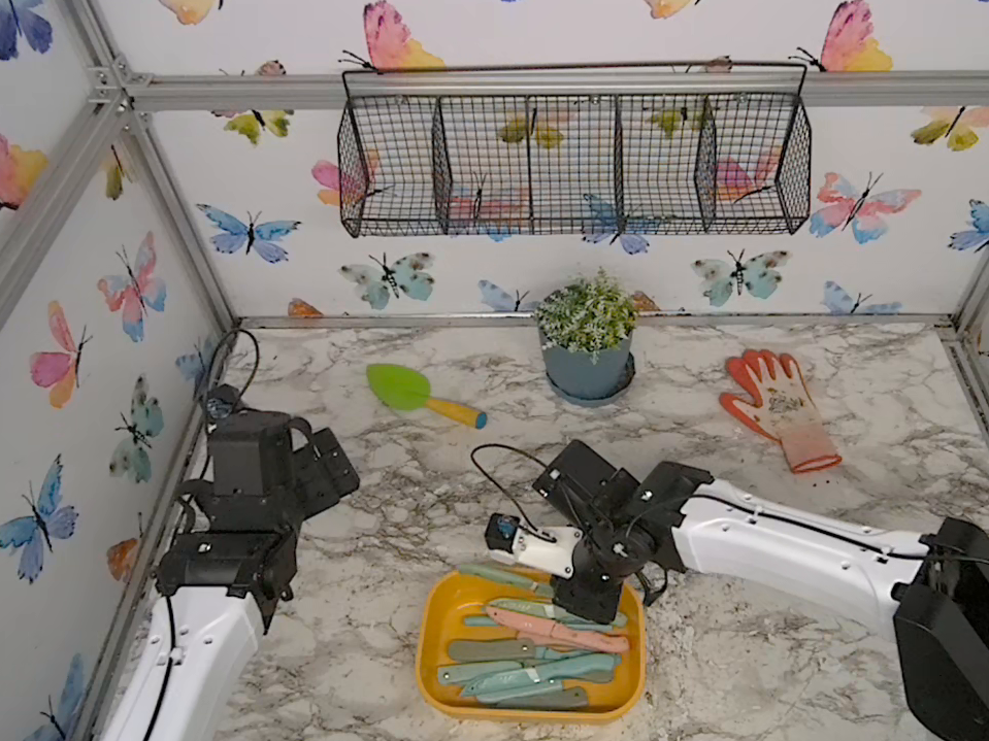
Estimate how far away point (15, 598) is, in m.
0.82
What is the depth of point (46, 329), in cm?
87.2
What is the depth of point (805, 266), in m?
1.20
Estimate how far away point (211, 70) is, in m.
0.96
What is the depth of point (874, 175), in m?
1.08
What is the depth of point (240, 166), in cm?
104.5
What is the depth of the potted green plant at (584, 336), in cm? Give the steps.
Opposite edges: (538, 336), (630, 336)
Physical size: about 12.2 cm
Size in pixels = 630 - 538 = 92 px
Focal length: about 780 px
Distance = focal length * physical size / size in pixels = 780 * 12.2 / 92 = 103.4 cm
